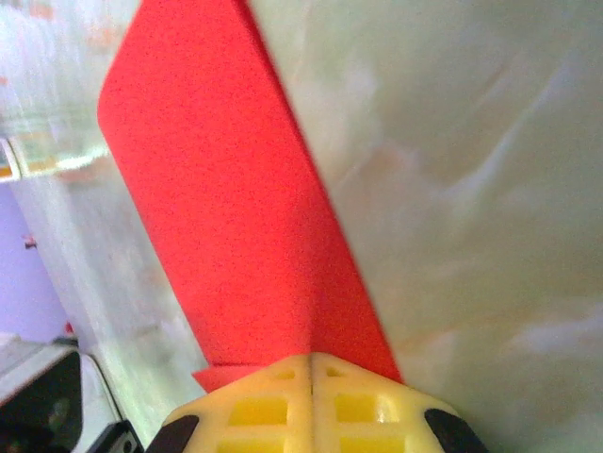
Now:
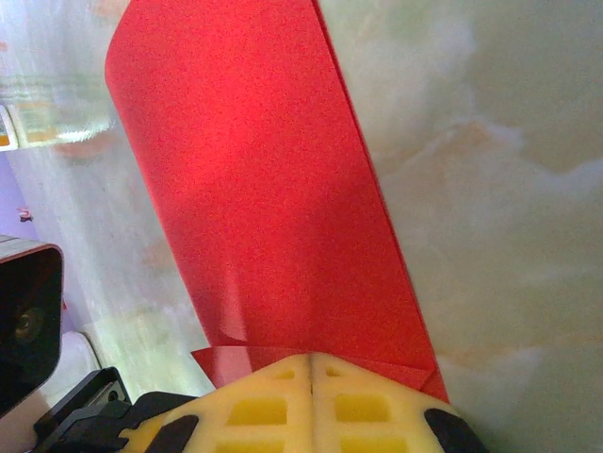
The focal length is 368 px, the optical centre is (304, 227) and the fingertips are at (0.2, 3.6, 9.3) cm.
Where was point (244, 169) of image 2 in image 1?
[220, 192]
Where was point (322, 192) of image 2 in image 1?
[285, 209]
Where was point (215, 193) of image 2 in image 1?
[197, 215]
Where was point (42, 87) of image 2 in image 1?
[40, 119]
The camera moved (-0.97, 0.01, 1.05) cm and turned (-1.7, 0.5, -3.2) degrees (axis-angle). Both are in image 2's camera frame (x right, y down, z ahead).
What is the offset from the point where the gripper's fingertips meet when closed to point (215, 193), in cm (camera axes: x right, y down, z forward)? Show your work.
In image 1: (197, 215)
Lens distortion: small
With the camera's turn undone = (197, 215) rotated by (1.7, -0.5, 3.2) degrees = (194, 198)
Parallax in x = 194 − 215 = -21 px
Pixels from centre = 194 − 304 = -110 px
Depth = (focal length × move right − pixels from centre × move ahead) ÷ parallax = (368 × (-0.97) − (-110) × 1.05) ÷ (-21) = (-356.96 − (-115.5)) ÷ (-21) = -241.46 ÷ (-21) = 11.5 cm
Right of the camera = (x − centre x) × depth ÷ focal length = (215 − 304) × 11.5 ÷ 368 = -2.8 cm
Down from the camera = (y − centre y) × depth ÷ focal length = (193 − 227) × 11.5 ÷ 368 = -1.1 cm
From the fingertips = (right, down, depth) − fingertips = (-2.8, -1.1, 11.5) − (0.2, 3.6, 9.3) = (-3.0, -4.7, 2.2) cm
Between the fingers? no
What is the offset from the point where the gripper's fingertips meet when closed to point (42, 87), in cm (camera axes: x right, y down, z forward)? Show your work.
In image 1: (40, 119)
Lens distortion: small
With the camera's turn undone = (40, 119) rotated by (1.7, -0.5, 3.2) degrees = (39, 91)
Parallax in y = 91 − 87 = 4 px, too small to triangulate
Depth by eye ≈ 23.8 cm
Right of the camera ≈ -17.1 cm
Down from the camera ≈ -9.2 cm
From the fingertips = (right, down, depth) − fingertips = (-17.1, -9.2, 23.8) − (0.2, 3.6, 9.3) = (-17.3, -12.8, 14.5) cm
Between the fingers? no
